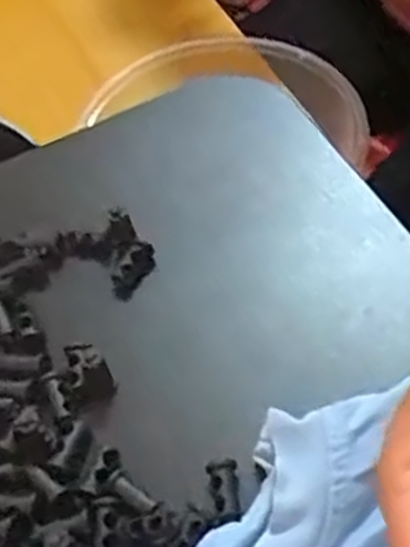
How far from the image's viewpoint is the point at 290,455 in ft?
0.716

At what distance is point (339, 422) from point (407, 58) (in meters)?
0.506

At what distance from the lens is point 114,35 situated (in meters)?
0.767

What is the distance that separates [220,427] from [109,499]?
10.04 inches

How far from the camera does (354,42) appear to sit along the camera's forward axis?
0.628m

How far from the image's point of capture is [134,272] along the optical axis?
10.70 inches

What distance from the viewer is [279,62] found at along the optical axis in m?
0.596

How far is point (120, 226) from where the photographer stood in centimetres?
27.2

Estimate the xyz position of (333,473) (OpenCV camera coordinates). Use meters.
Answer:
(0.033, 0.052, 0.210)

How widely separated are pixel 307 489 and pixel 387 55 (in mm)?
509

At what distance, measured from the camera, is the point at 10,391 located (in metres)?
0.249

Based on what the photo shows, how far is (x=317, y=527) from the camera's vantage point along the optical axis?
7.98 inches

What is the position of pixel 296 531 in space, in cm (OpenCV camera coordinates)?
(2.3, 6.5, 20.4)

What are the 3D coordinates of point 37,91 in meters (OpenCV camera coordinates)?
(-0.149, -0.162, 0.776)

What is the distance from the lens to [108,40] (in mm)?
765
